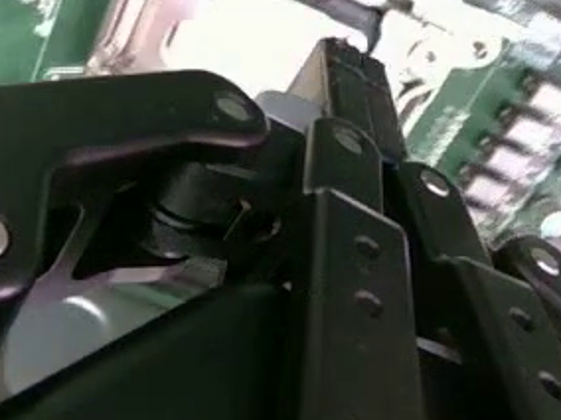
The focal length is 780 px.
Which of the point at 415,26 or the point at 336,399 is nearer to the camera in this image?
the point at 336,399

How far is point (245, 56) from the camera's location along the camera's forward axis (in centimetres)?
19.0

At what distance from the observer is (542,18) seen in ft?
0.627

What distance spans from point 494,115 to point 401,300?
0.431ft

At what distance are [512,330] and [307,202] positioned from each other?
0.029m

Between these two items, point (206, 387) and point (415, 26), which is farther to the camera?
point (415, 26)

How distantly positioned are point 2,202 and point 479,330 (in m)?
0.055

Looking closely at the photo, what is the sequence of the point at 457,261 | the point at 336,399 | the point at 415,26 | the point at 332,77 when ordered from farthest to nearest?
the point at 415,26
the point at 332,77
the point at 457,261
the point at 336,399

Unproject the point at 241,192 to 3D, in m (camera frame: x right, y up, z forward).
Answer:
(-0.005, 0.003, 0.110)

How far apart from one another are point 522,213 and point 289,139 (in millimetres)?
124

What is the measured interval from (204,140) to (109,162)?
0.051ft

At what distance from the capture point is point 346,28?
0.616ft

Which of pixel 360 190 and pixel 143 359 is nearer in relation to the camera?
pixel 143 359

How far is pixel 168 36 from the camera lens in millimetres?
189

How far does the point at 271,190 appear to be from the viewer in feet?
0.368

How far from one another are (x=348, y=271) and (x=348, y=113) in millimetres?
53

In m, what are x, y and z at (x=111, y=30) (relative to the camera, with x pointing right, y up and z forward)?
(-0.042, 0.044, 0.190)

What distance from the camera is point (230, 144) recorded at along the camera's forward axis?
0.352 feet

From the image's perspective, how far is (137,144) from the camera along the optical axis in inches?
3.83

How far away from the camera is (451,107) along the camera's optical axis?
20.6 cm

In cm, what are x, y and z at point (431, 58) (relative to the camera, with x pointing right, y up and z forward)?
(3.8, 3.8, 19.2)

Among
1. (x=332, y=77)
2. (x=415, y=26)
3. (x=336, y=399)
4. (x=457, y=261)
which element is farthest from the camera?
(x=415, y=26)

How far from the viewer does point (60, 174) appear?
0.088m
